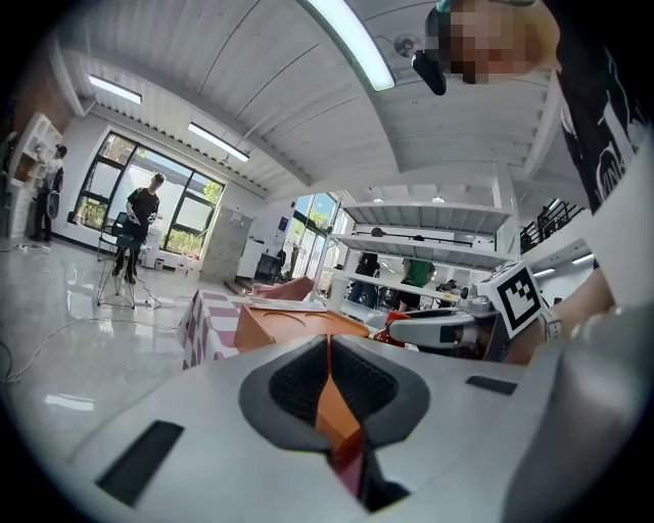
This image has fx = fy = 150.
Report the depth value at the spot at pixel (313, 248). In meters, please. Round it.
roughly 5.5 m

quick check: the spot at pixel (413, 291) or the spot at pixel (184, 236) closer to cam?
the spot at pixel (413, 291)

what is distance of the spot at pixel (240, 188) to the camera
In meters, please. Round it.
roughly 3.8 m

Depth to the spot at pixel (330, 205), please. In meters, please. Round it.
roughly 5.4 m

